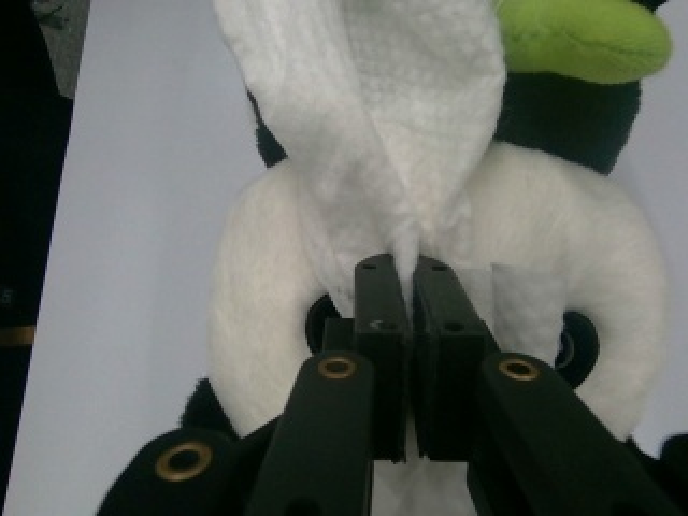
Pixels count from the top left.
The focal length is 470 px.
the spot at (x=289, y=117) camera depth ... 0.099 metres
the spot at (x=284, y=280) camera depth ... 0.107 metres
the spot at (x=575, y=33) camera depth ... 0.113 metres
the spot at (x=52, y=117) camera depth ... 0.344 metres
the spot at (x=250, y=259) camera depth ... 0.109 metres
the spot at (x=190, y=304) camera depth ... 0.202 metres
